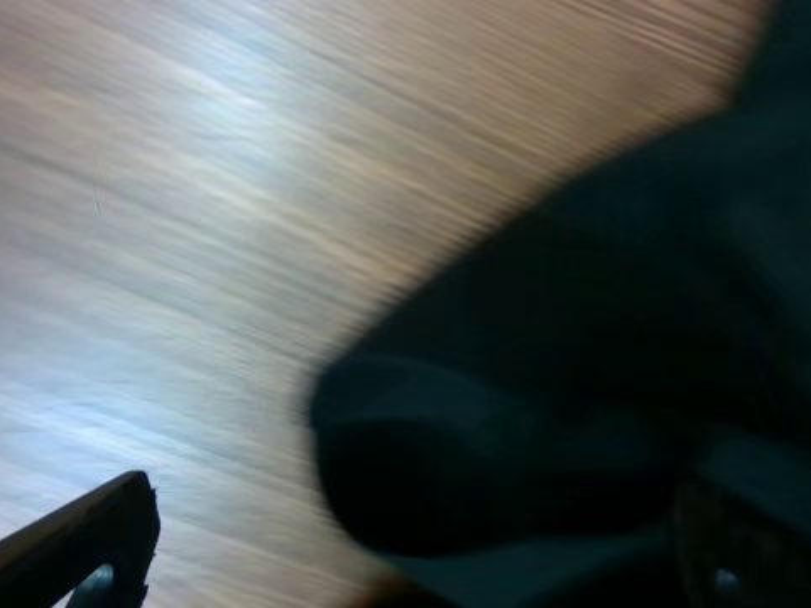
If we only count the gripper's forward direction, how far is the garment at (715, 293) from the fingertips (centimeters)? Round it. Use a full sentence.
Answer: Moving straight along its axis, the tool tip reaches the level of the garment at (715, 293) after 8 cm.
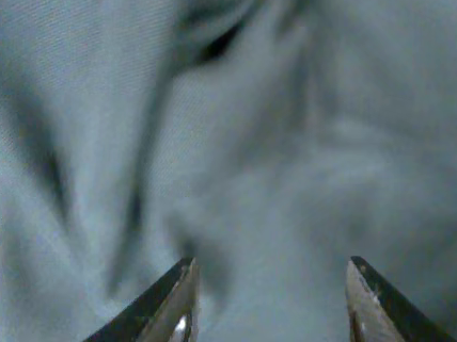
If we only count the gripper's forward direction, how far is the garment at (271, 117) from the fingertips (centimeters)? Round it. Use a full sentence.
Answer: Moving straight along its axis, the tool tip reaches the level of the garment at (271, 117) after 8 cm.
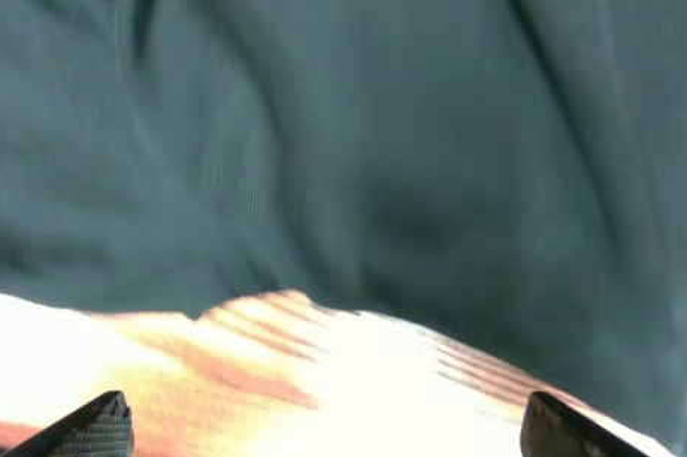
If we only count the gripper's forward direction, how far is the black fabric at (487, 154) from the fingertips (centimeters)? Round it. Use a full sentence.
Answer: Moving straight along its axis, the tool tip reaches the level of the black fabric at (487, 154) after 13 cm.
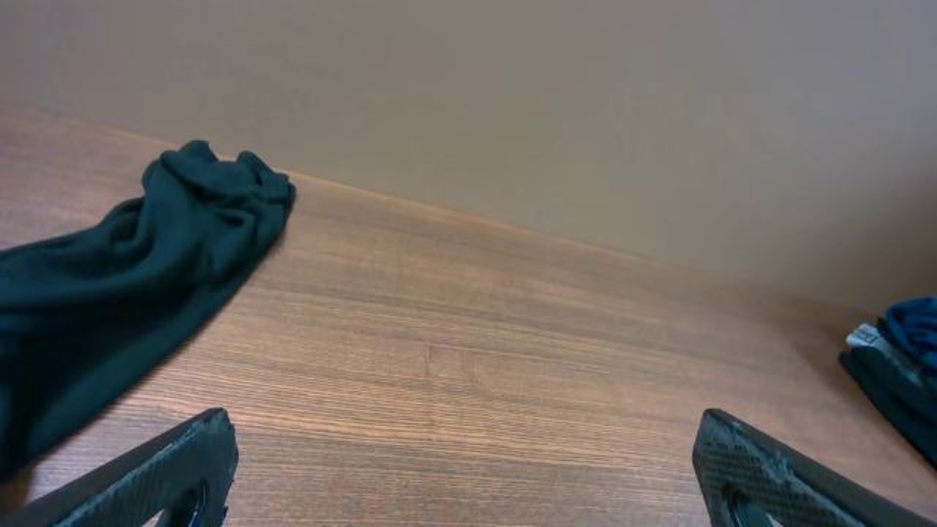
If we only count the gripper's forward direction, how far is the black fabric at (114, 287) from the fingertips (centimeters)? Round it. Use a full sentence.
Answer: Moving straight along its axis, the tool tip reaches the level of the black fabric at (114, 287) after 17 cm.
